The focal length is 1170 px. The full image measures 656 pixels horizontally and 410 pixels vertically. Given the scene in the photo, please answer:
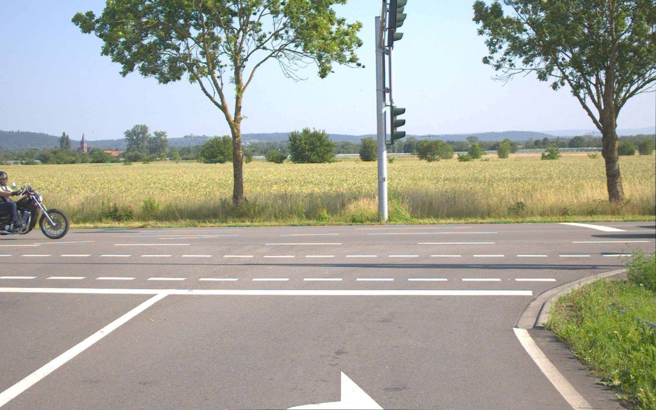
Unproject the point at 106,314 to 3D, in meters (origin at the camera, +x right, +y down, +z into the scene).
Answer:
(-2.25, 1.16, 12.01)

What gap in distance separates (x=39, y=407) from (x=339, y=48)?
3699cm

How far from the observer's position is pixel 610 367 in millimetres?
8709

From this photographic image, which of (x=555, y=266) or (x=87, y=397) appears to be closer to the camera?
(x=87, y=397)

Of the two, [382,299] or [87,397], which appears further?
[382,299]

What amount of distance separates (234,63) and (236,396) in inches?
1468

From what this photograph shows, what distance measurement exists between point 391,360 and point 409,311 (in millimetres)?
2868

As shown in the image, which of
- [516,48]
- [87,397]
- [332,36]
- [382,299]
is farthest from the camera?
[516,48]

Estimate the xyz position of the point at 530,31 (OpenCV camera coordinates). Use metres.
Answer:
(7.28, -5.98, 41.66)

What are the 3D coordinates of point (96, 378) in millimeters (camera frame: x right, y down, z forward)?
(-1640, 1264, 8379)

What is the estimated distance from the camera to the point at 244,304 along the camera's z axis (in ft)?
42.5

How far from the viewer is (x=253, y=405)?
7487 millimetres

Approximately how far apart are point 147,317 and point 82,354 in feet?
7.49

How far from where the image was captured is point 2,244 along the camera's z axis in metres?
23.5

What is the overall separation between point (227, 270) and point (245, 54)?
27.4 m

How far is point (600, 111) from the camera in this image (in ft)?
144

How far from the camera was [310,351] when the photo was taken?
386 inches

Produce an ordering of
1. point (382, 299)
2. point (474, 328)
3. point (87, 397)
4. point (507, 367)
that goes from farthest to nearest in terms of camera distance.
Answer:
point (382, 299), point (474, 328), point (507, 367), point (87, 397)

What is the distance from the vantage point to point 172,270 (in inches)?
668

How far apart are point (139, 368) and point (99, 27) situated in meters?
34.3

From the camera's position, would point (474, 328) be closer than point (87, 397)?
No

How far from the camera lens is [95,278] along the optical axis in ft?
52.0

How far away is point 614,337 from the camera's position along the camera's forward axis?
9.74 m
